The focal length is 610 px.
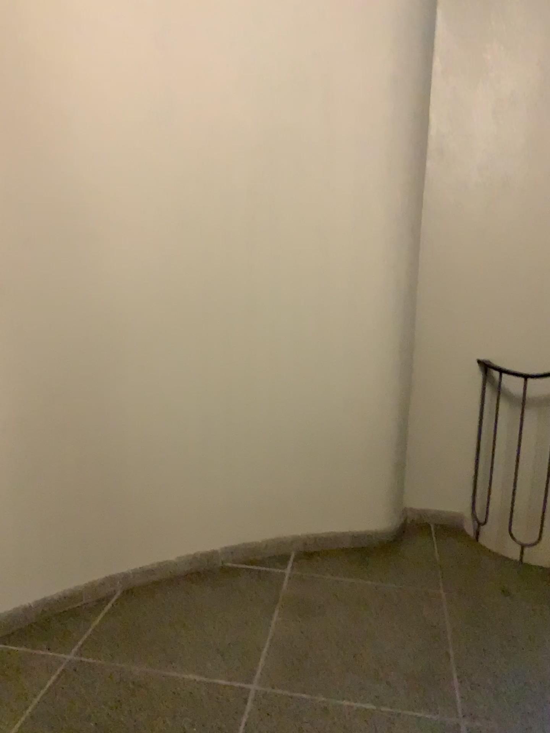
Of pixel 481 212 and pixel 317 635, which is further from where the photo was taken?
pixel 481 212

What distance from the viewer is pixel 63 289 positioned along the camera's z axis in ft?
7.35

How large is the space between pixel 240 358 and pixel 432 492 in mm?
1351

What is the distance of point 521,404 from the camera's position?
10.1 ft

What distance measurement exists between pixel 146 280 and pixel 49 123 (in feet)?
2.15

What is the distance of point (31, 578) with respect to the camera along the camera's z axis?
2352 millimetres

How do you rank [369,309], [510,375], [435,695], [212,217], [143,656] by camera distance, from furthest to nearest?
[510,375] → [369,309] → [212,217] → [143,656] → [435,695]

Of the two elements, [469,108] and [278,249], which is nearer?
[278,249]

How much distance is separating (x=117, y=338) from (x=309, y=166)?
108cm

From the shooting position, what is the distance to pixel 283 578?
2664 millimetres

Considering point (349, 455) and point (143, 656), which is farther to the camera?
point (349, 455)

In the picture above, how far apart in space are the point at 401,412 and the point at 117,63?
1.98 meters

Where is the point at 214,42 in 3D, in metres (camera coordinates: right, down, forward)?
(-0.23, -1.22, 2.35)

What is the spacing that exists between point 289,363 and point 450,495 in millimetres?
1220

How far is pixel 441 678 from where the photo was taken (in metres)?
2.09

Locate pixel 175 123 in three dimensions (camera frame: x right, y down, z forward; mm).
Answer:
(-383, -911, 2346)

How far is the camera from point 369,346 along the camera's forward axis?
2.82m

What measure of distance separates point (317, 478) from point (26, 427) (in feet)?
4.42

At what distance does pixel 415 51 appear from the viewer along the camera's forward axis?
2.62 meters

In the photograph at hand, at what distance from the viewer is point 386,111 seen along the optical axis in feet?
8.60

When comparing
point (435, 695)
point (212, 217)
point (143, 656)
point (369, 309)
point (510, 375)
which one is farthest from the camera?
point (510, 375)

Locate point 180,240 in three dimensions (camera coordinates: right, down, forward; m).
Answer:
(-0.38, -0.48, 2.45)

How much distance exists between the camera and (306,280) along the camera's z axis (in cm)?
269
